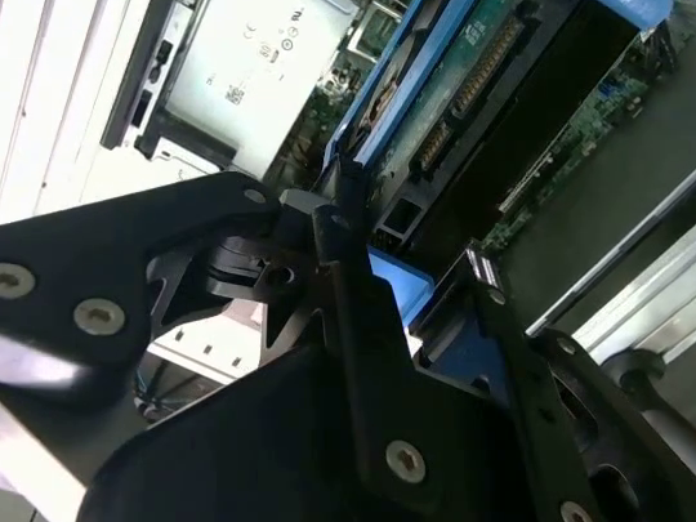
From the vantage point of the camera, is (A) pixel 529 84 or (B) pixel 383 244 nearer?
(A) pixel 529 84

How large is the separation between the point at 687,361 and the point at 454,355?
2.059 metres

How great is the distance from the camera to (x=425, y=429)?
7.1 centimetres

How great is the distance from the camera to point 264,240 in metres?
0.108

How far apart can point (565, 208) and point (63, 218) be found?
0.446m

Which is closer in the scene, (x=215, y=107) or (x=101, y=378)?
(x=101, y=378)

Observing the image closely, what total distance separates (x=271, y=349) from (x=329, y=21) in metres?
0.242

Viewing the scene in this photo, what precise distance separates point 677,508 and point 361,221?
8.3 centimetres

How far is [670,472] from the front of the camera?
9.0 centimetres

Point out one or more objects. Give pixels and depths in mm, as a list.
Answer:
- disk (464,76): 112 mm

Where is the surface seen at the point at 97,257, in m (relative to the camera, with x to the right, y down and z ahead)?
(-0.037, -0.001, 0.077)

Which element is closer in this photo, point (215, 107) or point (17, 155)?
point (215, 107)

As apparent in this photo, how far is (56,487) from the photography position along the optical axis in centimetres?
6.2

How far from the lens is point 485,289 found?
4.80 inches

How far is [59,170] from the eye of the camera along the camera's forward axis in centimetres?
53.5

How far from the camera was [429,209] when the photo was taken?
0.123 metres

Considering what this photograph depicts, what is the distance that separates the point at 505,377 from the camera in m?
0.093

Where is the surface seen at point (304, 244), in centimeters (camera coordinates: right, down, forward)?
(-1.0, -0.4, 11.6)
